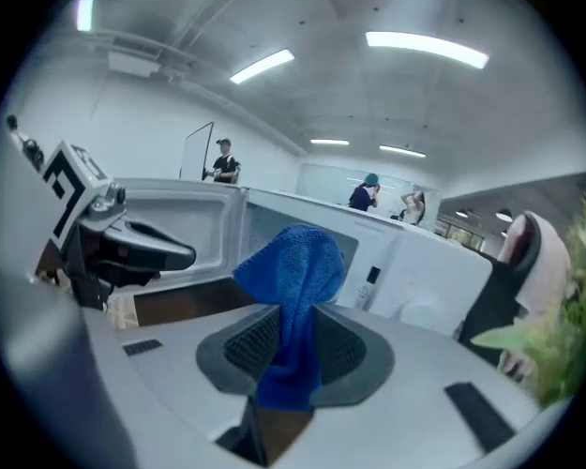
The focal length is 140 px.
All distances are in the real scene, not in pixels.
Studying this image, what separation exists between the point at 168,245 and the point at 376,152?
6073mm

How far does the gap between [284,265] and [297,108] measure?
213.05 inches

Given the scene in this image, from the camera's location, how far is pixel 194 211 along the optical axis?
283 millimetres

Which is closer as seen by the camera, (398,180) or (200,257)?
(200,257)

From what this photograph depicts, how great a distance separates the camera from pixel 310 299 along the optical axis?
0.103 metres

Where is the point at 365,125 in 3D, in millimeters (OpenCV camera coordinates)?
(2300, -3516, 3560)

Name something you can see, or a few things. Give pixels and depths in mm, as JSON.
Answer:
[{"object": "blue cloth", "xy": [293, 274], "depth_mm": 105}]

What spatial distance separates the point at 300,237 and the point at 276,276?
0.118 feet

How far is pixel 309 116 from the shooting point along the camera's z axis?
13.106 feet

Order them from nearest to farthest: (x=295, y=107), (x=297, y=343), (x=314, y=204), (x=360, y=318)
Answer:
(x=360, y=318) → (x=297, y=343) → (x=314, y=204) → (x=295, y=107)

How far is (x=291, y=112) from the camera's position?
392.7cm

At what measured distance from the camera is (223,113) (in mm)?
2881

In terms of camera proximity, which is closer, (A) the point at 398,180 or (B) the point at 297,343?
(B) the point at 297,343

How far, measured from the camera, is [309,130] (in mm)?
4849

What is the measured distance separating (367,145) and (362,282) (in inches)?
240.30

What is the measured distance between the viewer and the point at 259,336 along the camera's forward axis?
76 mm

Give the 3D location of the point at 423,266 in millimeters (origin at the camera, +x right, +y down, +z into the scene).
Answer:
(124, 31, 104)

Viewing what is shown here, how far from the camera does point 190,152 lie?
5.675 feet
